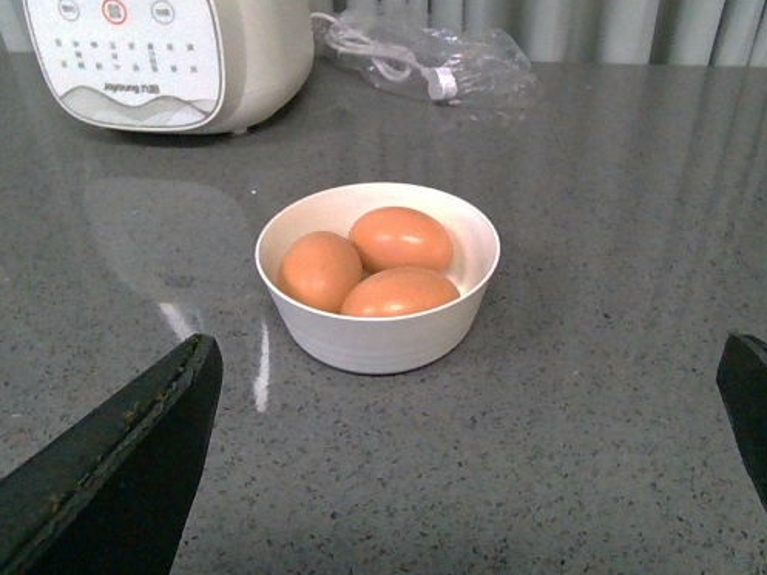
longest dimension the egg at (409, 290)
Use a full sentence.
Physically, the egg at (409, 290) is about 50 mm in length.

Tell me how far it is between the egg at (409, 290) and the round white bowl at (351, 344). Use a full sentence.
A string stretched from the egg at (409, 290) to the round white bowl at (351, 344) would measure 35 mm.

